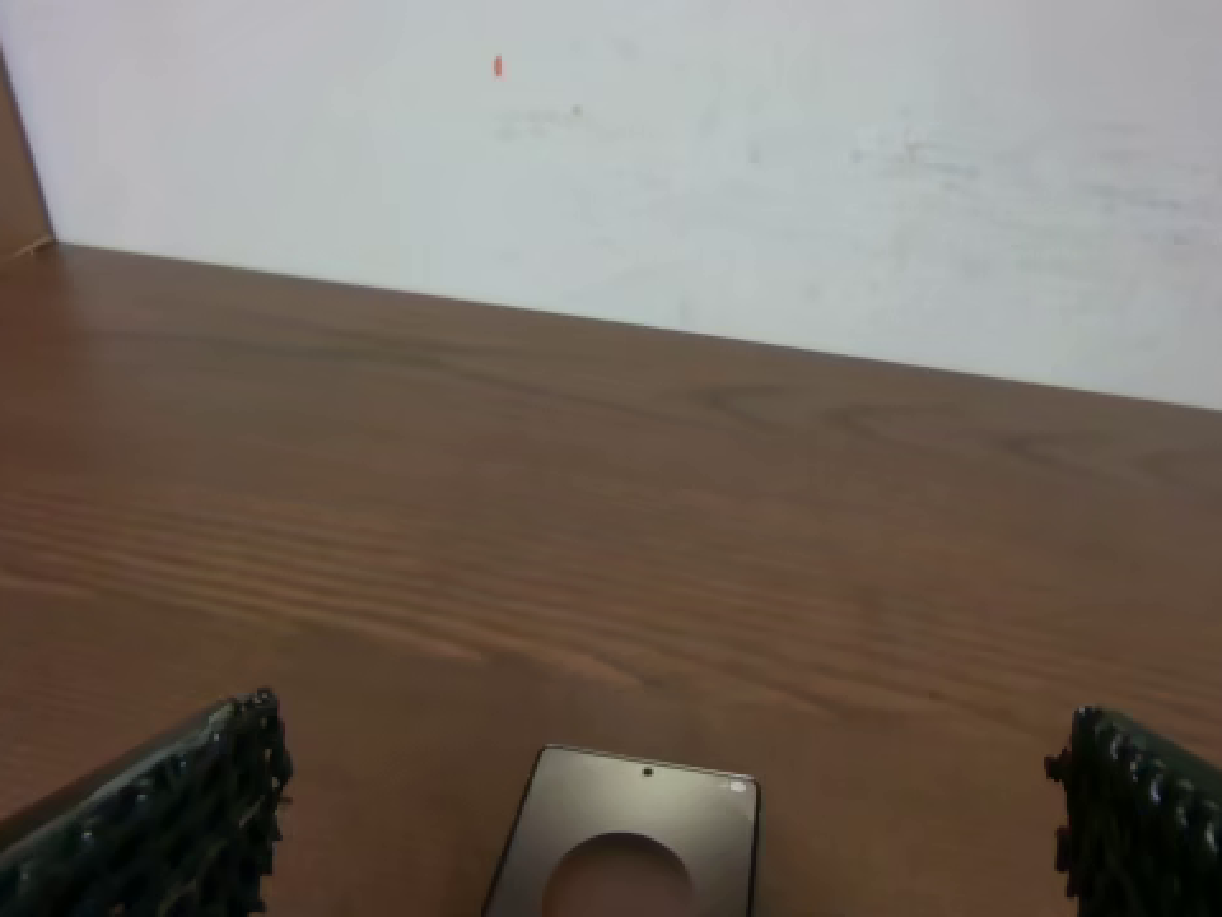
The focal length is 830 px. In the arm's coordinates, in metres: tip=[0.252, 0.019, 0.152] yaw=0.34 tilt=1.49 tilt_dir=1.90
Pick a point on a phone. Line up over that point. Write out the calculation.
Phone: pixel (637, 829)
Spot straight below the gripper: below the image
Gap right in the image ≈ 0.002 m
Gap up in the image ≈ 0.099 m
Image right, in the arm's axes = (cos(yaw), sin(yaw)) = (cos(0.34), sin(0.34)) = (0.943, 0.333)
Image up, in the arm's axes = (-sin(yaw), cos(yaw)) = (-0.333, 0.943)
Move = gap right · image right + gap up · image up = 0.002 · (0.943, 0.333) + 0.099 · (-0.333, 0.943) = (-0.031, 0.094) m
Target = tip + move = (0.252, 0.019) + (-0.031, 0.094) = (0.221, 0.113) m
Length of the move = √((-0.031)² + 0.094²) = 0.099 m
Lined up before moving (within 0.02 m)? 0.099 ≥ 0.02, so no
